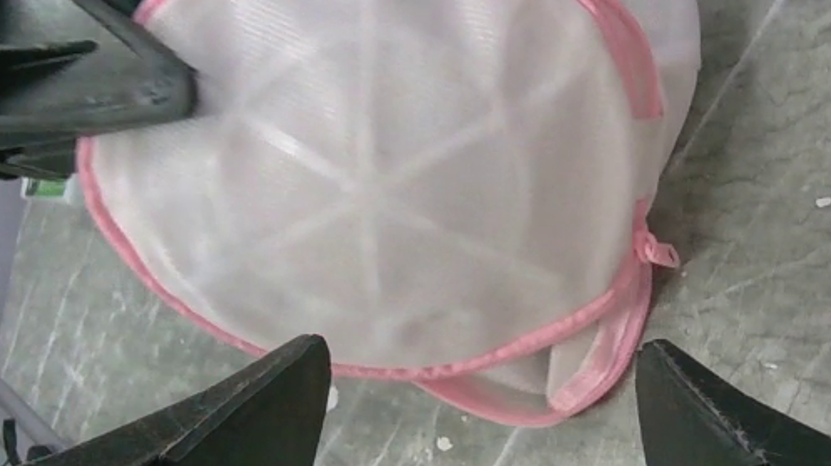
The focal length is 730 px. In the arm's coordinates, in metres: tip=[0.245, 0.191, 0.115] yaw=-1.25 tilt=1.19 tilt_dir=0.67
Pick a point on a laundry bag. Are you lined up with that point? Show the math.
Laundry bag: at (432, 30)
Where the gripper would land if it went straight down: (714, 370)
Error right in the picture ≈ -0.031 m
Error up in the picture ≈ 0.088 m
Picture right, in the arm's axes = (cos(yaw), sin(yaw)) = (cos(-1.25), sin(-1.25)) = (0.315, -0.949)
Picture up, in the arm's axes = (-sin(yaw), cos(yaw)) = (0.949, 0.315)
Move = error right * picture right + error up * picture up = -0.031 * (0.315, -0.949) + 0.088 * (0.949, 0.315) = (0.074, 0.057) m
Target = tip + move = (0.245, 0.191) + (0.074, 0.057) = (0.319, 0.248) m
Length of the move = sqrt(0.074^2 + 0.057^2) = 0.093 m
Lined up (within 0.02 m)? 0.093 >= 0.02, so no
